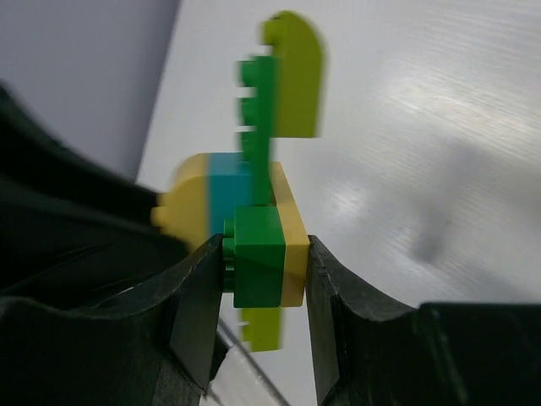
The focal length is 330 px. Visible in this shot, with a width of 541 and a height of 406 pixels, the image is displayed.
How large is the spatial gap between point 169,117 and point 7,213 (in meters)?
0.46

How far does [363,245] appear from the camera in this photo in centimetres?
32.2

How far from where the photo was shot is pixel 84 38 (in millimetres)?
501

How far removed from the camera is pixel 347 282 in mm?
90

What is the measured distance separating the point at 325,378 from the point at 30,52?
1.944 ft

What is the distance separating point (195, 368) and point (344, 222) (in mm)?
261

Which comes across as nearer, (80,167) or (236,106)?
(80,167)

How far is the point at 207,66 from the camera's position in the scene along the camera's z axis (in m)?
0.48

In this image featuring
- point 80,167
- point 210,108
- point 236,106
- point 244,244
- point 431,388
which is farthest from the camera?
point 210,108

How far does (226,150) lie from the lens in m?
0.45

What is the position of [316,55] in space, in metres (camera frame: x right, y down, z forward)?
(0.015, -0.055, 0.125)

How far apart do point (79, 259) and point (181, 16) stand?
1.643ft

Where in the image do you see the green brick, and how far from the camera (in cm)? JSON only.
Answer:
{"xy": [258, 258], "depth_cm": 13.0}

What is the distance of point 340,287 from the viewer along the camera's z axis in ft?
0.29

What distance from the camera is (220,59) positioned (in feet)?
1.51

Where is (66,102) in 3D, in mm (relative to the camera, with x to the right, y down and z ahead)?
(-340, -159, 528)

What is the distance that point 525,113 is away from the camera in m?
0.23
